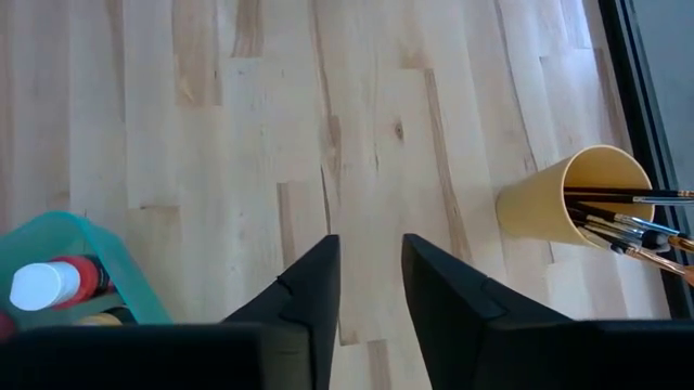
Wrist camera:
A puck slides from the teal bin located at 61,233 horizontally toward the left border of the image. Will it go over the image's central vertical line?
no
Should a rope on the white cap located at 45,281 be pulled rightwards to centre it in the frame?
yes
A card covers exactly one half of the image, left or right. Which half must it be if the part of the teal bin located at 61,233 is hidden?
left
